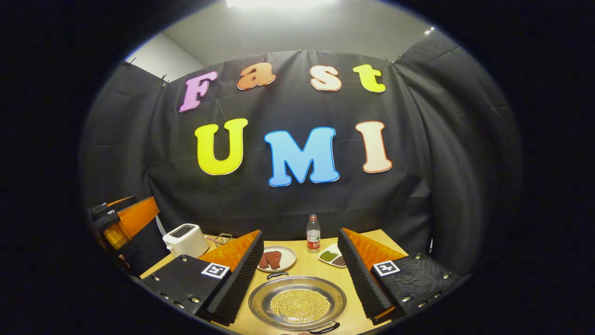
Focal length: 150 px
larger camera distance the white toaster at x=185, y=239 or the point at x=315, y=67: the point at x=315, y=67
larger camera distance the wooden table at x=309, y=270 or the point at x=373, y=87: the point at x=373, y=87
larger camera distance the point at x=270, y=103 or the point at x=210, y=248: the point at x=270, y=103
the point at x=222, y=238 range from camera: 68.0 cm
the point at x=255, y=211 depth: 73.8 cm
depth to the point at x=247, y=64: 78.0 cm
